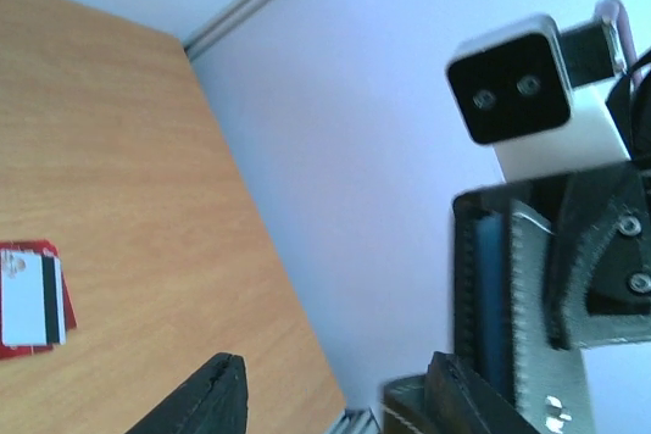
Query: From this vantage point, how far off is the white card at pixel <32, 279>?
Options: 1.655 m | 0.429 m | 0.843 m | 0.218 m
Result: 0.429 m
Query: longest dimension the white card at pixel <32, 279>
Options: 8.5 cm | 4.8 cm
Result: 8.5 cm
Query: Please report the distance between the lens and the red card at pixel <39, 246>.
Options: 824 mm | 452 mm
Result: 452 mm
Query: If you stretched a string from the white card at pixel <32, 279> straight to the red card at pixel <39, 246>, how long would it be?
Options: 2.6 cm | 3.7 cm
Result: 3.7 cm
